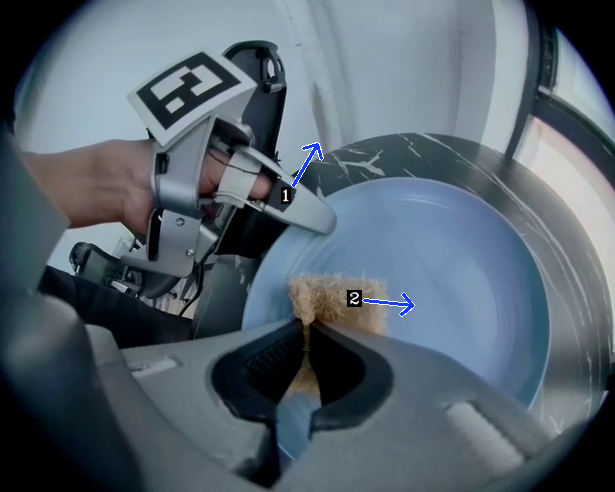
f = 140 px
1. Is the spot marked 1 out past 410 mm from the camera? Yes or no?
Yes.
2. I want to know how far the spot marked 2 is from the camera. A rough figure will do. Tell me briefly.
The spot marked 2 sits about 97 mm away.
